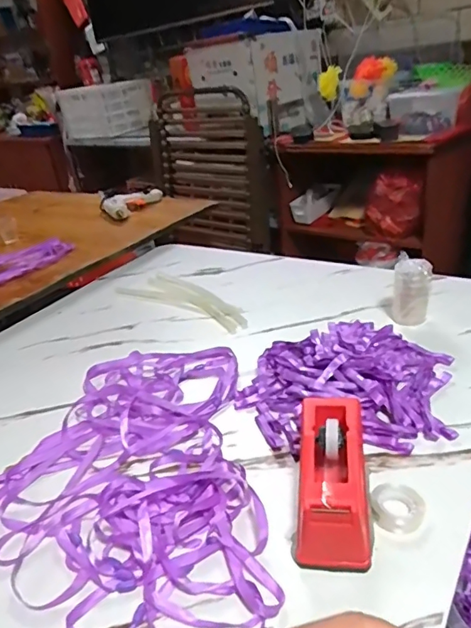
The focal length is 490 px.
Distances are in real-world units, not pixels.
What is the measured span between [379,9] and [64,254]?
5.304ft

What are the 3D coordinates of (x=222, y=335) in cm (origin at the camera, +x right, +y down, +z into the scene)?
(-2.1, 3.4, 79.1)

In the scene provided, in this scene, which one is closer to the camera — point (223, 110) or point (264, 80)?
point (264, 80)

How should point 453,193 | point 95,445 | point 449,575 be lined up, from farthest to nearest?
point 453,193
point 95,445
point 449,575

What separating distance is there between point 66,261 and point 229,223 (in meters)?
1.109

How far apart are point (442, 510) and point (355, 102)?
1754 millimetres

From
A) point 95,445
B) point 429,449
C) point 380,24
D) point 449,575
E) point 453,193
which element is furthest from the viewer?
point 380,24

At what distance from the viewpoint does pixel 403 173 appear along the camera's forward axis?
1.784 metres

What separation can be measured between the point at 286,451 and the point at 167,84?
2.528m

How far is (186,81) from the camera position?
8.111ft

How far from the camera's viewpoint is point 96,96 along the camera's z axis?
2583 mm

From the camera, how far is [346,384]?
0.584 m

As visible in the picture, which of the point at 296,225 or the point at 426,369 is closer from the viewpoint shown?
the point at 426,369

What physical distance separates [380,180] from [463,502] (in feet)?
5.022

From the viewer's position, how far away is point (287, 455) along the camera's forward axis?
536mm

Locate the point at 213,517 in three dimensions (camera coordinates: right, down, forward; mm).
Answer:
(-21, 189, 455)

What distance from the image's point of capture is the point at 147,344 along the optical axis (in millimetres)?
795

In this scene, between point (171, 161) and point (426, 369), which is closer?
point (426, 369)

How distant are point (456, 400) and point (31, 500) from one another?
1.630 ft

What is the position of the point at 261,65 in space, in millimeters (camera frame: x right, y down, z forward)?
(97, -922, 1819)

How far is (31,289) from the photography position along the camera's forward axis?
0.953 m

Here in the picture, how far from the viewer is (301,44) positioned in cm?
200.4

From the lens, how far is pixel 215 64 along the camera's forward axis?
6.325ft
